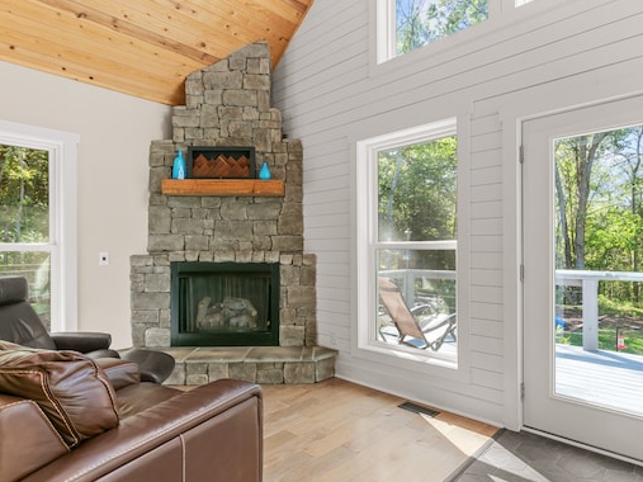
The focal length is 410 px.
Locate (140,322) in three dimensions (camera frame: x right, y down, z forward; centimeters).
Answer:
(-169, 77, 387)

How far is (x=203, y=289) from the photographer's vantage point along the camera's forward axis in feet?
13.1

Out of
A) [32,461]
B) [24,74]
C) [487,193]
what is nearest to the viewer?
[32,461]

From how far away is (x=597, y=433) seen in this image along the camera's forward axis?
229 centimetres

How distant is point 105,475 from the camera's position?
1.02 meters

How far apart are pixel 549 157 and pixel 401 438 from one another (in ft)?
6.44

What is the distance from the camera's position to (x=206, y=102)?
3994 mm

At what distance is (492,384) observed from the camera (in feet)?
8.81

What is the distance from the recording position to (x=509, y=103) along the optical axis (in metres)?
2.62

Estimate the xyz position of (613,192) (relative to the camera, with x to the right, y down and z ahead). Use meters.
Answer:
(1.68, -0.28, 2.32)

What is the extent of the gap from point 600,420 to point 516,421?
0.47m

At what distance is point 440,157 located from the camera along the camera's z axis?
3157 millimetres

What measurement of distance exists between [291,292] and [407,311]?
1.15 meters

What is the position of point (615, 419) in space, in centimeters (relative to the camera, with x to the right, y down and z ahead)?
(165, 100, 222)

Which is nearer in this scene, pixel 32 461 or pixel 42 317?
pixel 32 461

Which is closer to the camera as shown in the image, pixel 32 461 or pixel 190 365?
pixel 32 461

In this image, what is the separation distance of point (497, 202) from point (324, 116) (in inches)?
72.5

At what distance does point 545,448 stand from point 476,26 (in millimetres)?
2714

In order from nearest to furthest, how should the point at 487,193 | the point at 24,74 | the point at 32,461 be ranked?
1. the point at 32,461
2. the point at 487,193
3. the point at 24,74

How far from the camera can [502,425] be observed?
2616 mm

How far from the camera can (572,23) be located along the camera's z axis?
93.2 inches

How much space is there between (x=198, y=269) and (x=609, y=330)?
3.26 metres

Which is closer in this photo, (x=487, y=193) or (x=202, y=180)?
(x=487, y=193)
